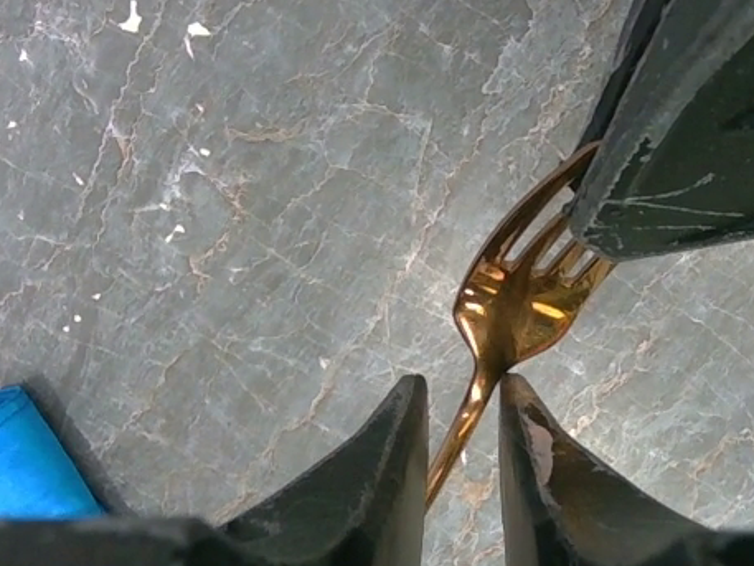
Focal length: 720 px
What distance lies between the fork seen at (518, 301) and the tips of the gripper? Round it.
Answer:
~1 inch
